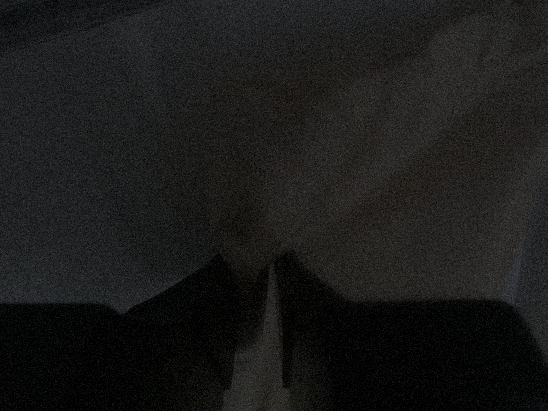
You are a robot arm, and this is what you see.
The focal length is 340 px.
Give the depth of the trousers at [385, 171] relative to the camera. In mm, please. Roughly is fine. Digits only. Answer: 164
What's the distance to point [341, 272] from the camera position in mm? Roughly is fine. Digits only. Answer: 169
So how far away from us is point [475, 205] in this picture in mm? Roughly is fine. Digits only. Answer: 202
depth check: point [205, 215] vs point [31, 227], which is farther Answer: point [205, 215]
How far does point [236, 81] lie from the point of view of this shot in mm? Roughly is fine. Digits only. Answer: 128
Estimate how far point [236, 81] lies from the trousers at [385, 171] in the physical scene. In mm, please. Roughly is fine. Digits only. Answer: 84
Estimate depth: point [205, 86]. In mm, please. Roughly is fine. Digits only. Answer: 123
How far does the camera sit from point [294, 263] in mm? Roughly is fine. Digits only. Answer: 110
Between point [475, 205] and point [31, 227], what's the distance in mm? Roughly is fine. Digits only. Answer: 223
